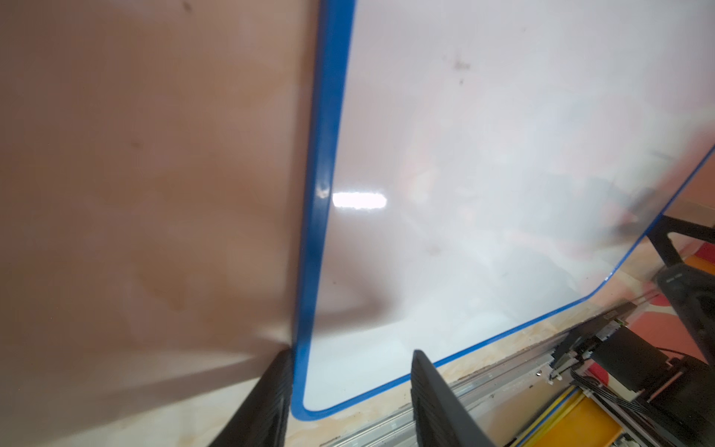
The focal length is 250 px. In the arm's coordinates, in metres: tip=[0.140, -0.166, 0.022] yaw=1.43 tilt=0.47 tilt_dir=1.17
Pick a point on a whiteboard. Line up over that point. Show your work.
Whiteboard: pixel (512, 124)
Where the gripper would land: (343, 336)
Offset right in the image ≈ 0.056 m
Offset up in the image ≈ 0.075 m
Image right, in the arm's axes = (cos(yaw), sin(yaw)) = (cos(1.43), sin(1.43)) = (0.140, 0.990)
Image up, in the arm's axes = (-sin(yaw), cos(yaw)) = (-0.990, 0.140)
Move = offset right × image right + offset up × image up = 0.056 × (0.140, 0.990) + 0.075 × (-0.990, 0.140) = (-0.066, 0.066) m
New position = tip + move = (0.140, -0.166) + (-0.066, 0.066) = (0.074, -0.100) m
Length of the move = √((-0.066)² + 0.066²) = 0.093 m
Already lined up (within 0.02 m)? 0.093 ≥ 0.02, so no
